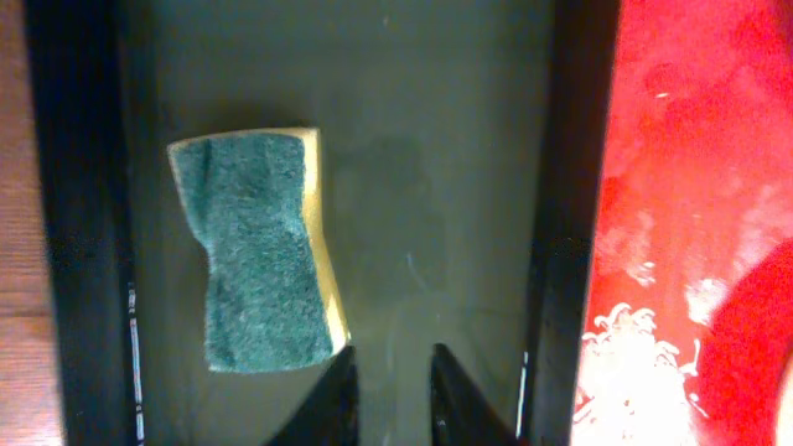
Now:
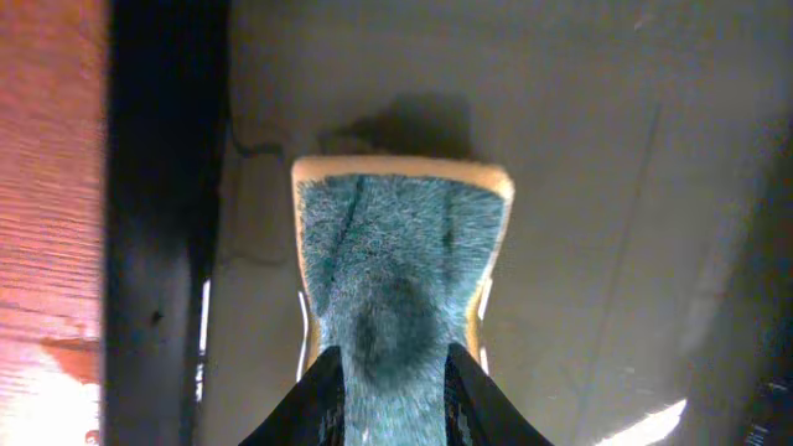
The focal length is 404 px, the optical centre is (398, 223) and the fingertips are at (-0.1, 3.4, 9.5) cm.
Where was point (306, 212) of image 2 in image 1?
[178, 167]
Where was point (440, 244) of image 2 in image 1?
[264, 174]
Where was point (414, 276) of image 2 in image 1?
[251, 197]
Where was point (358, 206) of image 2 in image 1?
[210, 159]
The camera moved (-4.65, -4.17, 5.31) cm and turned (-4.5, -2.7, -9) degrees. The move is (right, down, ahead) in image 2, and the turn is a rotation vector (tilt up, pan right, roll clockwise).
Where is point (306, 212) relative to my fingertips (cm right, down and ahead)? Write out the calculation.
Same point in image 1: (178, 167)
Lens distortion: small
Without the rotation = (178, 167) rotated by (4.5, 2.7, 9) degrees = (212, 104)
Parallax in y = 104 - 212 = -108 px
Pixels from centre = 104 - 223 = -119 px
Depth = (focal length * move down - pixels from centre * move ahead) / parallax = (404 * (-4.17) - (-119) * 5.31) / (-108) = (-1684.68 - (-631.89)) / (-108) = -1052.79 / (-108) = 9.7 cm
Right of the camera = (x - centre x) * depth / focal length = (306 - 398) * 9.7 / 404 = -2.2 cm
Down from the camera = (y - centre y) * depth / focal length = (212 - 223) * 9.7 / 404 = -0.3 cm
Offset = (right, down, depth) - fingertips = (-2.2, -0.3, 9.7) - (-0.1, 3.4, 9.5) = (-2.1, -3.7, 0.2) cm
Between the fingers? no
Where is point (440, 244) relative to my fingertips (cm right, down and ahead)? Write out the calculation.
Same point in image 1: (264, 174)
Lens distortion: small
Without the rotation = (264, 174) rotated by (4.5, 2.7, 9) degrees = (295, 123)
Parallax in x = 295 - 440 = -145 px
Pixels from centre = 295 - 398 = -103 px
Depth = (focal length * move right - pixels from centre * move ahead) / parallax = (404 * (-4.65) - (-103) * 5.31) / (-145) = (-1878.6 - (-546.93)) / (-145) = -1331.67 / (-145) = 9.2 cm
Right of the camera = (x - centre x) * depth / focal length = (440 - 398) * 9.2 / 404 = 1.0 cm
Down from the camera = (y - centre y) * depth / focal length = (244 - 223) * 9.2 / 404 = 0.5 cm
Offset = (right, down, depth) - fingertips = (1.0, 0.5, 9.2) - (-0.1, 3.4, 9.5) = (1.1, -2.9, -0.3) cm
Between the fingers? no
